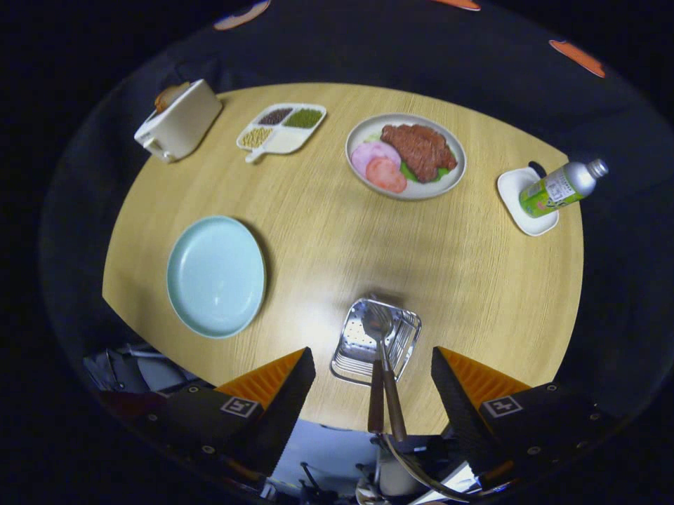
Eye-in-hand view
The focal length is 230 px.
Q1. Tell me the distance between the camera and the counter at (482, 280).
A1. 28.6 cm.

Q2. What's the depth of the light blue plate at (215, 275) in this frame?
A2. 32.4 cm.

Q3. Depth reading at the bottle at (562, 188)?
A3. 18.6 cm.

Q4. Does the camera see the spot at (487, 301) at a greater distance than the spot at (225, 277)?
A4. No.

